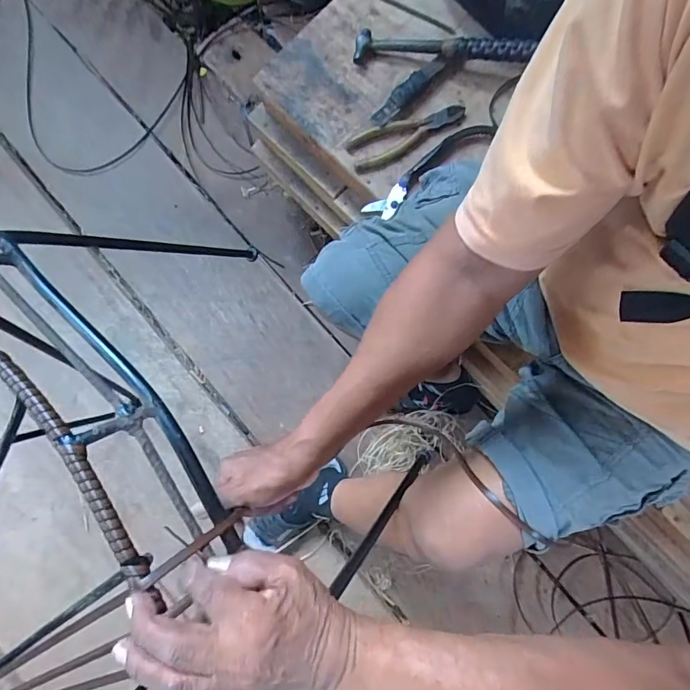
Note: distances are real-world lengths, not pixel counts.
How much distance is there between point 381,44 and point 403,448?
2.162ft

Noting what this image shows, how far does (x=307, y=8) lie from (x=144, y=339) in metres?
0.882

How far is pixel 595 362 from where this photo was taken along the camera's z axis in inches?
15.79

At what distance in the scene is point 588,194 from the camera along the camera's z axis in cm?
24.9

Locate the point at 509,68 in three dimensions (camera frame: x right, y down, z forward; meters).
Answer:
(0.225, -0.379, 0.596)

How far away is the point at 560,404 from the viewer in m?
0.478

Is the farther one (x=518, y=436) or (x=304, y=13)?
(x=304, y=13)

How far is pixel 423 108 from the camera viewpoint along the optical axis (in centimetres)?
61.8

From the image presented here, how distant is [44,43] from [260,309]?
868 millimetres

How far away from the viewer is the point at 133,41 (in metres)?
1.107

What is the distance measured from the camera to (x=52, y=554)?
2.754 feet

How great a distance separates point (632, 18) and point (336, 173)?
0.520m

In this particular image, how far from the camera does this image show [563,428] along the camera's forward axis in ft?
1.509

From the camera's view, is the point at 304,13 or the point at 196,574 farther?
the point at 304,13

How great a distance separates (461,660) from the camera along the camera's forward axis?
279 mm

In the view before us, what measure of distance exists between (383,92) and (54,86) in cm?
89.5

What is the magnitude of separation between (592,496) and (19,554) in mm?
1013

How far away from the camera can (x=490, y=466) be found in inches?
19.06

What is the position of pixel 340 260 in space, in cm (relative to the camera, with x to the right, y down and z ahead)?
(-0.6, -10.1, 51.8)

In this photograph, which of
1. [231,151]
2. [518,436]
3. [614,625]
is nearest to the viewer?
[518,436]

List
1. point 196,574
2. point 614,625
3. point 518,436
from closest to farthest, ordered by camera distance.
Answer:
point 196,574 < point 518,436 < point 614,625

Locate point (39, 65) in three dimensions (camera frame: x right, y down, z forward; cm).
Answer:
(-73.8, -67.5, 105.2)

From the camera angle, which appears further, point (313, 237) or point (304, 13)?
point (304, 13)
